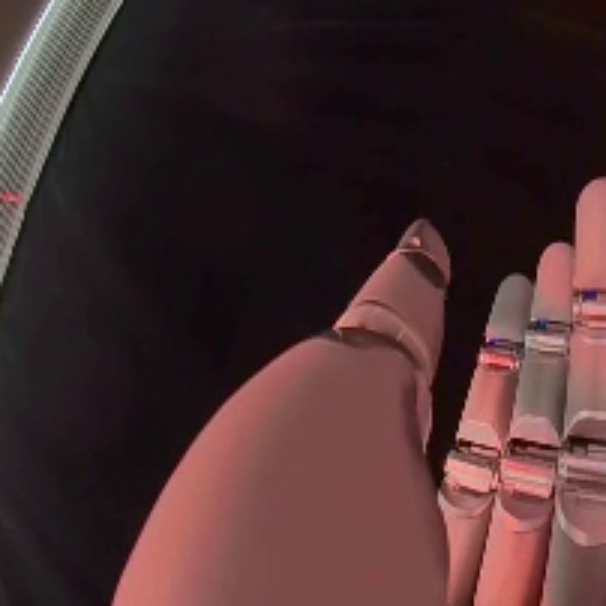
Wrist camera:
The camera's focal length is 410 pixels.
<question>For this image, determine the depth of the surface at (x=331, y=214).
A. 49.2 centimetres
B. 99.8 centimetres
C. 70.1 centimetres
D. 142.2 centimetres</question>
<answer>C.</answer>
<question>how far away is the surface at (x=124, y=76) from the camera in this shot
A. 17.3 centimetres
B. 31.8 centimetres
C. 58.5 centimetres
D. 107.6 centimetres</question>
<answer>D.</answer>
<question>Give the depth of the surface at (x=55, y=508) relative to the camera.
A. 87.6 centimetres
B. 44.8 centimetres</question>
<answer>A.</answer>
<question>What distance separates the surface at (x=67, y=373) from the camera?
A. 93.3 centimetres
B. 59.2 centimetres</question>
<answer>A.</answer>
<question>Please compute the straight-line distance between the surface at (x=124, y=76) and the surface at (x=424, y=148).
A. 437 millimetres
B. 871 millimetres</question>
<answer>B.</answer>
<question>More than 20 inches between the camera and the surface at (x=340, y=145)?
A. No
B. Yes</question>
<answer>B.</answer>
